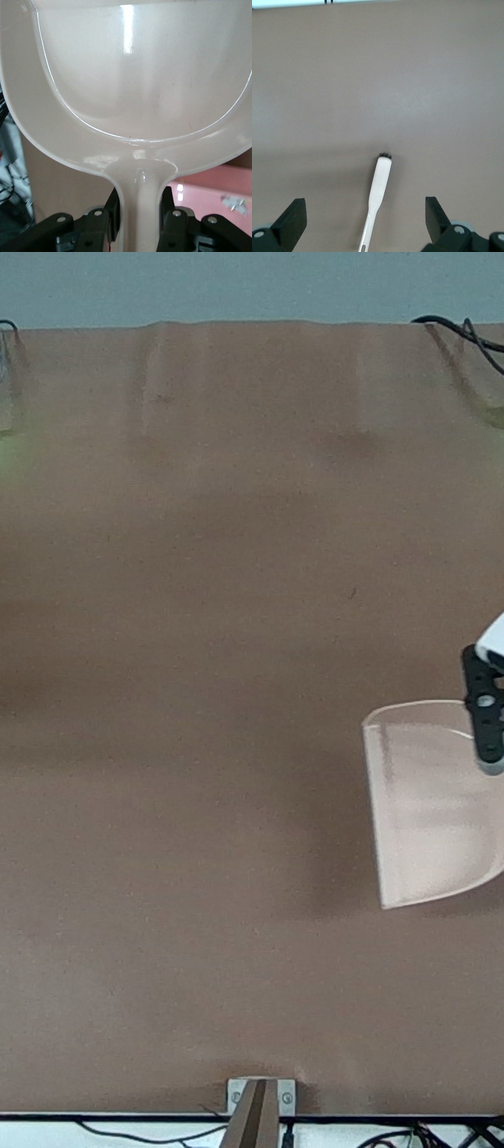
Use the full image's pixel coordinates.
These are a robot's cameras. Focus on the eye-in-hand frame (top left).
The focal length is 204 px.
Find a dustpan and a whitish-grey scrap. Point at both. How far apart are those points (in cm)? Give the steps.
Dustpan: pixel (147, 74), depth ≈ 19.3 cm
Whitish-grey scrap: pixel (234, 203), depth ≈ 38.3 cm
Offset across the image ≈ 25.1 cm
Depth offset = 38.3 - 19.3 = 19.0 cm
Distance = √(offset across the image² + depth offset²) = √(25.1² + 19.0²) = 31.5 cm
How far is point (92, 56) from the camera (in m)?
0.193
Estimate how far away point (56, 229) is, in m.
0.101
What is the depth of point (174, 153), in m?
0.172
